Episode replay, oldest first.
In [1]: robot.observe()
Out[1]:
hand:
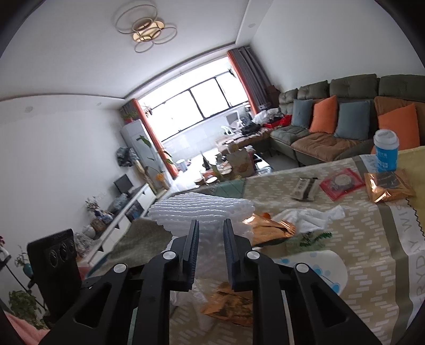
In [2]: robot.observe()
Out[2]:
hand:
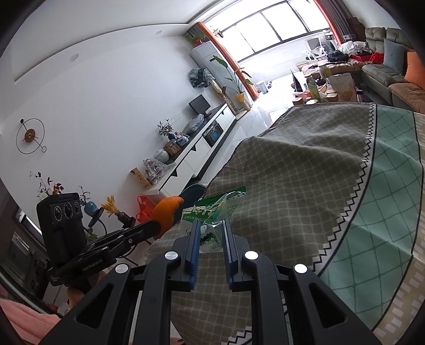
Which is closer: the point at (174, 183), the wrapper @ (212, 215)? wrapper @ (212, 215)
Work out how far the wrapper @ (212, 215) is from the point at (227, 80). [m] 3.29
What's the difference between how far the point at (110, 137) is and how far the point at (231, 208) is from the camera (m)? 1.41
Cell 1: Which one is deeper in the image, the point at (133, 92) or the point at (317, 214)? point at (133, 92)
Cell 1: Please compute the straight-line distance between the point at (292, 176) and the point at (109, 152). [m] 3.19
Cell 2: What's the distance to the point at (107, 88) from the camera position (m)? 1.52
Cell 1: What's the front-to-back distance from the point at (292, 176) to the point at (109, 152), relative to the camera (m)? 2.34
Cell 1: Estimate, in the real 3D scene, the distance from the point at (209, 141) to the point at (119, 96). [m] 2.84
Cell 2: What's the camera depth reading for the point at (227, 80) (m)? 2.71
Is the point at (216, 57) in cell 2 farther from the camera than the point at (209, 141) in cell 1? Nope.
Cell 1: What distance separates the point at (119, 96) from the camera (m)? 2.83
